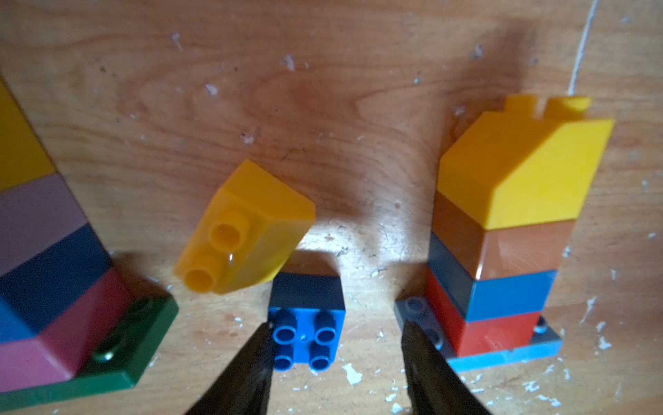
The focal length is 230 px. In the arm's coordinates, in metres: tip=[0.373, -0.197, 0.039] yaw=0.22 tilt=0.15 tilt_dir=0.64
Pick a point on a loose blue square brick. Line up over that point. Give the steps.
Loose blue square brick: at (307, 323)
Going straight down, the gripper lands at: (335, 332)
Offset right in the picture: about -0.011 m
Offset up in the picture: about 0.002 m
Picture right, in the arm's axes = (cos(yaw), sin(yaw)) = (cos(0.22), sin(0.22)) = (0.976, 0.218)
Picture up, in the arm's axes = (-sin(yaw), cos(yaw)) = (-0.218, 0.976)
Move = offset right * picture right + offset up * picture up = -0.011 * (0.976, 0.218) + 0.002 * (-0.218, 0.976) = (-0.011, 0.000) m
Target = tip + move = (0.373, -0.197) + (-0.011, 0.000) = (0.362, -0.197) m
Length of the move = sqrt((-0.011)^2 + 0.000^2) = 0.011 m
Already lined up (within 0.02 m)? 0.011 < 0.02, so yes
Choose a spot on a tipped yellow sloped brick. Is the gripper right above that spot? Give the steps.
Tipped yellow sloped brick: at (247, 222)
Going straight down, the gripper lands at: (335, 332)
Offset right in the picture: about -0.025 m
Offset up in the picture: about 0.054 m
Picture right, in the arm's axes = (cos(yaw), sin(yaw)) = (cos(0.22), sin(0.22)) = (0.976, 0.218)
Picture up, in the arm's axes = (-sin(yaw), cos(yaw)) = (-0.218, 0.976)
Move = offset right * picture right + offset up * picture up = -0.025 * (0.976, 0.218) + 0.054 * (-0.218, 0.976) = (-0.036, 0.047) m
Target = tip + move = (0.373, -0.197) + (-0.036, 0.047) = (0.337, -0.150) m
Length of the move = sqrt((-0.036)^2 + 0.047^2) = 0.059 m
Lined up (within 0.02 m)? 0.059 >= 0.02, so no
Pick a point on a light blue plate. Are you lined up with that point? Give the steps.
Light blue plate: at (508, 356)
Going straight down, the gripper lands at: (335, 332)
Offset right in the picture: about 0.074 m
Offset up in the picture: about -0.012 m
Picture right, in the arm's axes = (cos(yaw), sin(yaw)) = (cos(0.22), sin(0.22)) = (0.976, 0.218)
Picture up, in the arm's axes = (-sin(yaw), cos(yaw)) = (-0.218, 0.976)
Move = offset right * picture right + offset up * picture up = 0.074 * (0.976, 0.218) + (-0.012) * (-0.218, 0.976) = (0.075, 0.004) m
Target = tip + move = (0.373, -0.197) + (0.075, 0.004) = (0.448, -0.193) m
Length of the move = sqrt(0.075^2 + 0.004^2) = 0.075 m
Lined up (within 0.02 m)? 0.075 >= 0.02, so no
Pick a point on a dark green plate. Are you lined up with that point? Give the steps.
Dark green plate: at (130, 351)
Going straight down, the gripper lands at: (335, 332)
Offset right in the picture: about -0.074 m
Offset up in the picture: about 0.005 m (measured in the arm's xy plane; from this camera angle, the point appears below the landing spot)
Picture right, in the arm's axes = (cos(yaw), sin(yaw)) = (cos(0.22), sin(0.22)) = (0.976, 0.218)
Picture up, in the arm's axes = (-sin(yaw), cos(yaw)) = (-0.218, 0.976)
Move = offset right * picture right + offset up * picture up = -0.074 * (0.976, 0.218) + 0.005 * (-0.218, 0.976) = (-0.073, -0.011) m
Target = tip + move = (0.373, -0.197) + (-0.073, -0.011) = (0.300, -0.208) m
Length of the move = sqrt((-0.073)^2 + (-0.011)^2) = 0.074 m
Lined up (within 0.02 m)? 0.074 >= 0.02, so no
